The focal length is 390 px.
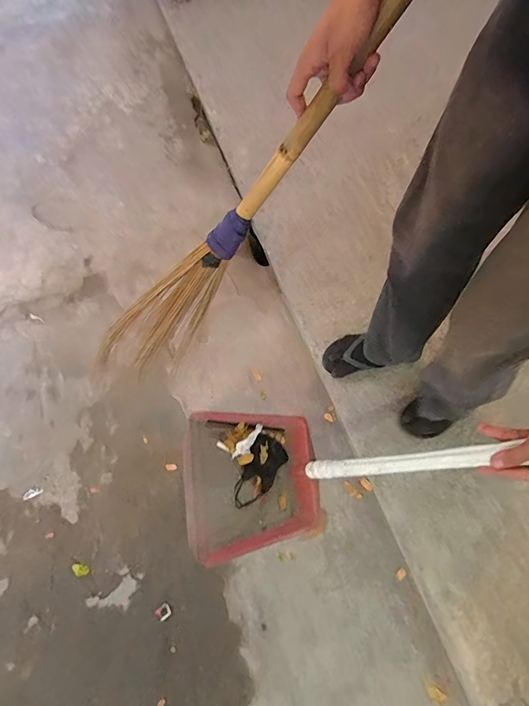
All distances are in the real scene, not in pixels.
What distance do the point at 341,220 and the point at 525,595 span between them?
113.0 centimetres

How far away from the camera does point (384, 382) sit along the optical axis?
109.7cm

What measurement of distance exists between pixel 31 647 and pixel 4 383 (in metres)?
0.700

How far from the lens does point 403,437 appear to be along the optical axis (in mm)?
1034

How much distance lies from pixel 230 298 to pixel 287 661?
974 millimetres

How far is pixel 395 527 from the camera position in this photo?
0.968 m

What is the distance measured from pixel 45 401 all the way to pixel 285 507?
0.794 m

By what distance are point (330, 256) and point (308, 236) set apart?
101mm

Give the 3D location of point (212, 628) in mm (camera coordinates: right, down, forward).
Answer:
(-124, 663, 947)

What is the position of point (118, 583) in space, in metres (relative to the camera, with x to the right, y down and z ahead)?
(-0.367, 0.578, 0.989)

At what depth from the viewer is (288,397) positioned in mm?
1128

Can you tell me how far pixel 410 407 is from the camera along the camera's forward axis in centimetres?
103.0

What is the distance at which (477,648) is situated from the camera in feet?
2.879

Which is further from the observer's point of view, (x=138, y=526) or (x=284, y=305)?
(x=284, y=305)

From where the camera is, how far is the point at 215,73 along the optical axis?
5.917 ft

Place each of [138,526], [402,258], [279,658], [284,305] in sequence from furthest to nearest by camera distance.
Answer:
[284,305], [138,526], [279,658], [402,258]

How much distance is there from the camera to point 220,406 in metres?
1.130

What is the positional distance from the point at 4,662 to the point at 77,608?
7.69 inches

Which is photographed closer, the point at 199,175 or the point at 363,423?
the point at 363,423

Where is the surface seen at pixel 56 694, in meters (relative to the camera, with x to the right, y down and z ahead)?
(-0.489, 0.802, 0.923)

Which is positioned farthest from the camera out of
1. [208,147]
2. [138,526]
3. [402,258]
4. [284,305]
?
[208,147]

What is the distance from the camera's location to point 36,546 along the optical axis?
1.023 metres

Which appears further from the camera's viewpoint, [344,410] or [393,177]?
[393,177]
